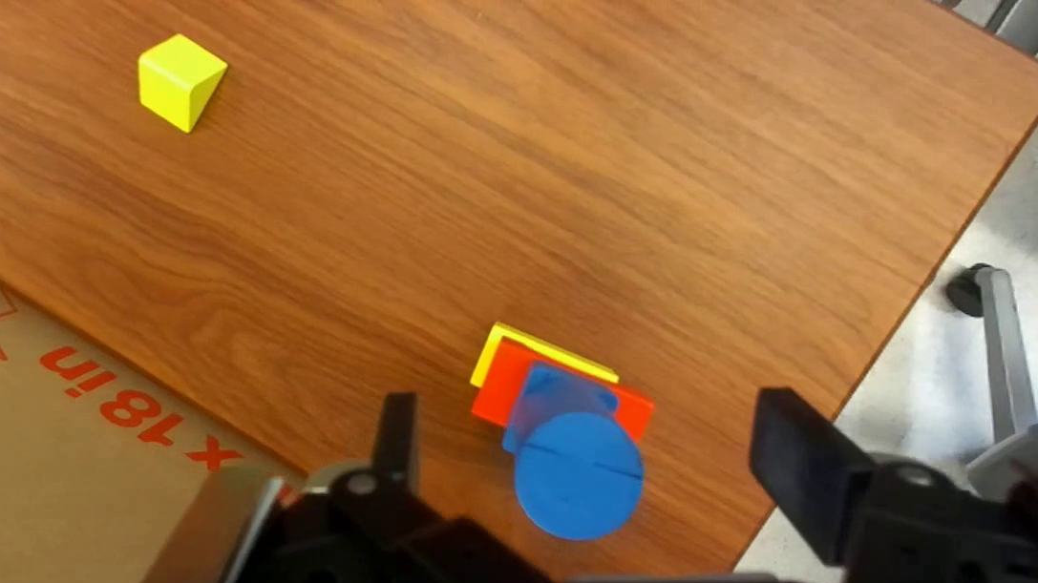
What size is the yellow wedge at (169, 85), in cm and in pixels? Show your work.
Real size ≈ 3.9 cm
Edge pixels: (153, 112), (197, 44)
Apparent size = √((197 − 153)² + (112 − 44)²) = 81 px
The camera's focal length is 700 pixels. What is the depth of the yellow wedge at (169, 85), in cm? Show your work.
Distance = focal length × real size / apparent size = 700 × 3.9 / 81 = 33.7 cm
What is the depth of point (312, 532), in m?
0.112
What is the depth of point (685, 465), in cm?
33.6
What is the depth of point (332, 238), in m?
0.343
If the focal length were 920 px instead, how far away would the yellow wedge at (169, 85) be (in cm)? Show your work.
Distance = focal length × real size / apparent size = 920 × 3.9 / 81 = 44.3 cm
